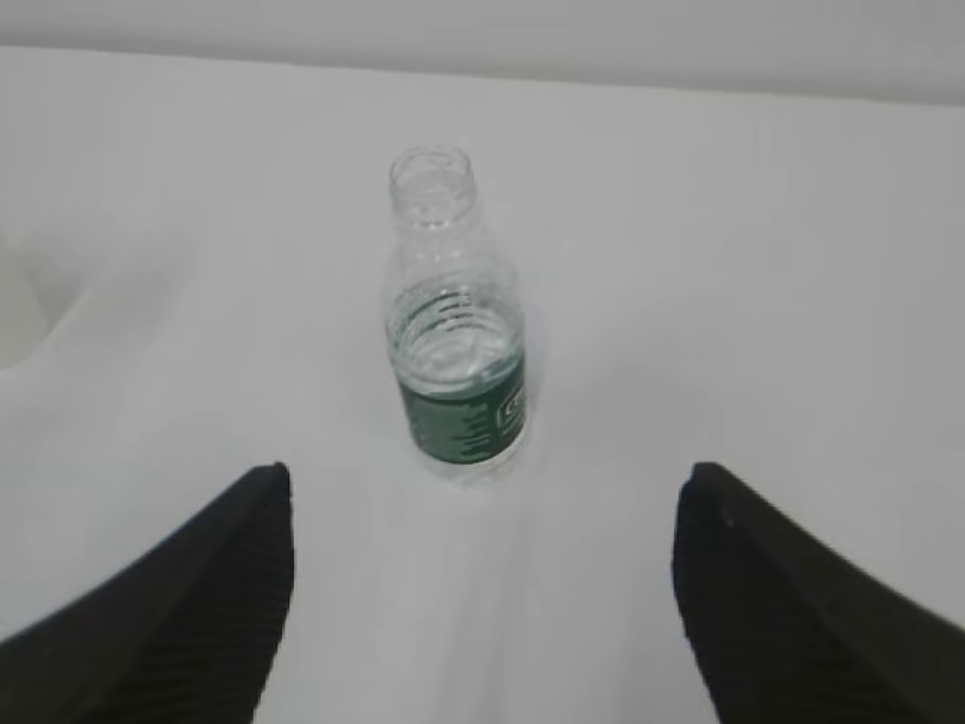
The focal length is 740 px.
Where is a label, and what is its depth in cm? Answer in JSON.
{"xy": [463, 430], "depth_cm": 32.8}
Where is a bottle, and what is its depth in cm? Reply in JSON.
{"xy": [454, 312], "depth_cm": 29.3}
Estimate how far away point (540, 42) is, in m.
0.598
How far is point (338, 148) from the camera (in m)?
0.555
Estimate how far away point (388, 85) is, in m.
0.605
